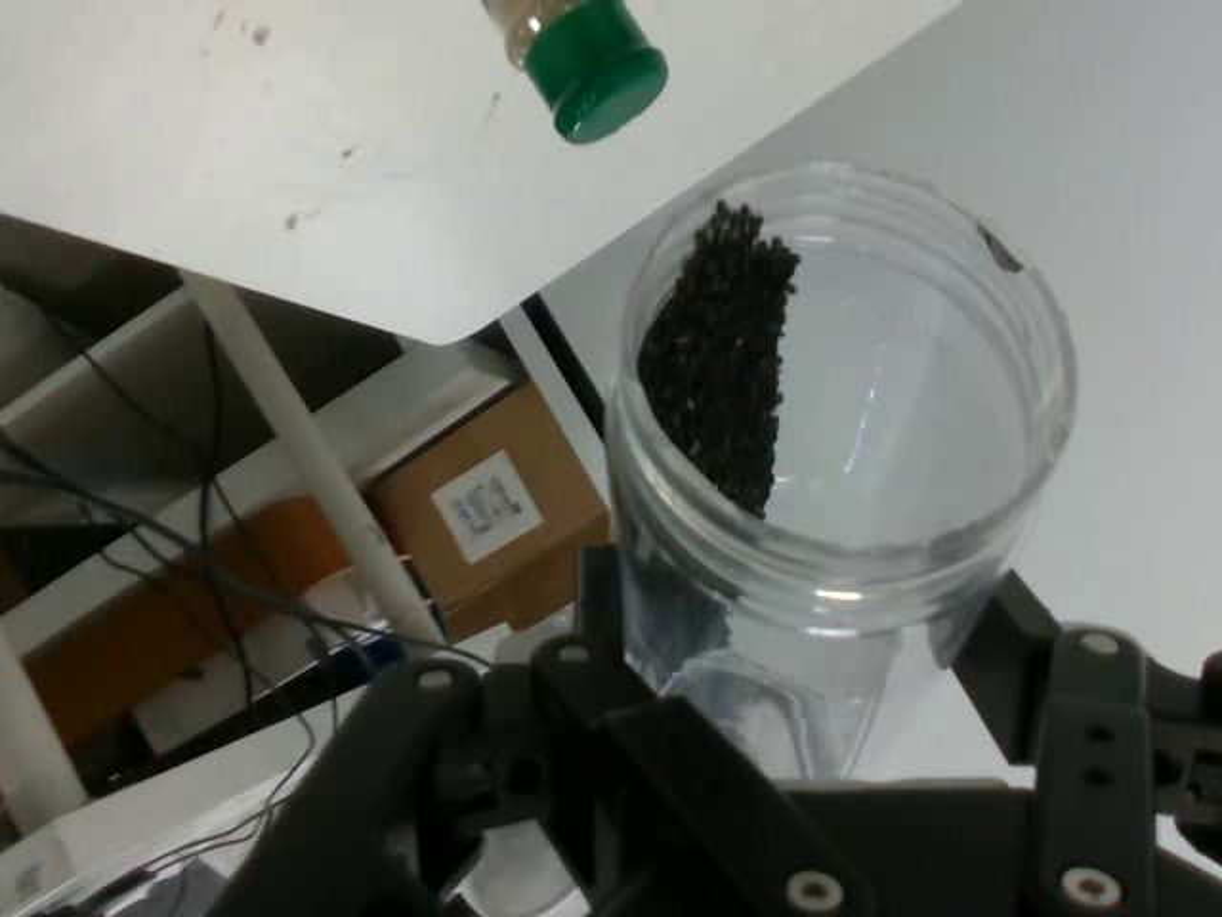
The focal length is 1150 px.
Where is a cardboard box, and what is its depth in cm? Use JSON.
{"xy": [493, 511], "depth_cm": 131.4}
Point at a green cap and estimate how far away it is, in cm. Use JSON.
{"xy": [596, 67], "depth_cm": 31.1}
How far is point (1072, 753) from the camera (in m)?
0.116
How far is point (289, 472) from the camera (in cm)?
119.1
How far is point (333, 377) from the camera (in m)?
1.514
